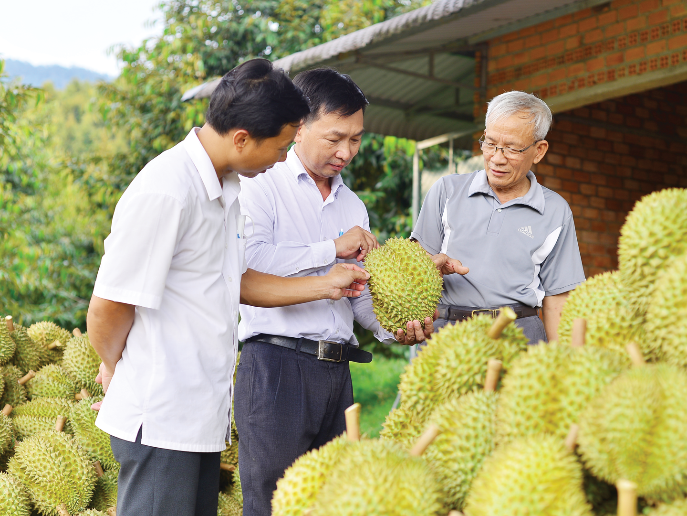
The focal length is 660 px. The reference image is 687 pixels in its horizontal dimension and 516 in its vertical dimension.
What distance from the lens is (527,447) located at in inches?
45.0

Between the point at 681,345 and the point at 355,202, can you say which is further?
the point at 355,202

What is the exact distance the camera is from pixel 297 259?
2452mm

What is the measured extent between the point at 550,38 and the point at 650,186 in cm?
218

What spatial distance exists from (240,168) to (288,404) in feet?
2.92

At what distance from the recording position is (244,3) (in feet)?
37.0

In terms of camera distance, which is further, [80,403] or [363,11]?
[363,11]

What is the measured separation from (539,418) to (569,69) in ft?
16.2

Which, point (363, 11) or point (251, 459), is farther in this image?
point (363, 11)

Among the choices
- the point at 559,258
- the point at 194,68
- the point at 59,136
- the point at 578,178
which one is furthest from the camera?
the point at 59,136

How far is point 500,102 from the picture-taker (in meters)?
2.73

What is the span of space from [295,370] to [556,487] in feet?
4.76

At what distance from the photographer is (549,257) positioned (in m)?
2.86

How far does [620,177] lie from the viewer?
6525mm

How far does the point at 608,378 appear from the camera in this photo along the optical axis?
1199mm

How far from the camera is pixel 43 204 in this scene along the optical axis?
1838 cm

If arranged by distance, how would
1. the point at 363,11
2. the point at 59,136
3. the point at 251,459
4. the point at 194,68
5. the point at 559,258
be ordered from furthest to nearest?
the point at 59,136 > the point at 194,68 > the point at 363,11 > the point at 559,258 > the point at 251,459

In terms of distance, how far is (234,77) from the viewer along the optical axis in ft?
6.40

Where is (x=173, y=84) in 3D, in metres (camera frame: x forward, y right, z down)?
(11.03, -2.76, -2.84)

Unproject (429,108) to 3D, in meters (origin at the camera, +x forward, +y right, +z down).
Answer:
(6.80, 0.89, -1.54)

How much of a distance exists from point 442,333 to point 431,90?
5399 millimetres

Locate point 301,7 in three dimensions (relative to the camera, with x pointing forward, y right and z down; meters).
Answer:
(10.83, -0.67, -4.06)

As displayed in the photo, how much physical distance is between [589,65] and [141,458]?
4.83 m
